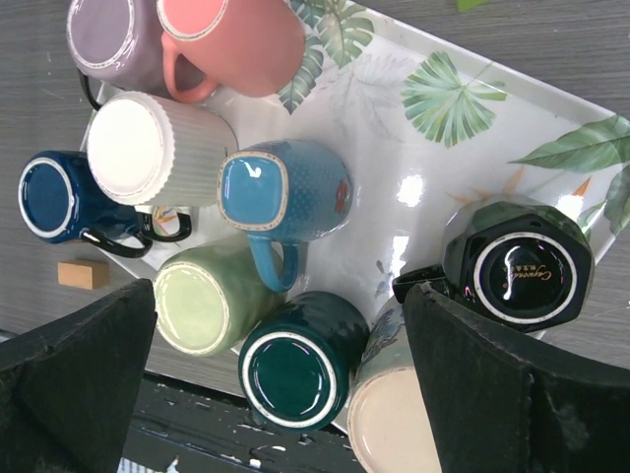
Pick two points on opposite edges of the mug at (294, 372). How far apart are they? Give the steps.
Actual span: about 10.8 cm
Endpoints: (277, 423), (322, 292)
Span in the image = sqrt((322 - 277)^2 + (423 - 292)^2) = 139 px
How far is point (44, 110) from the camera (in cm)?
48.2
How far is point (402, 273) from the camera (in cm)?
34.4
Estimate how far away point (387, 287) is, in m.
0.349
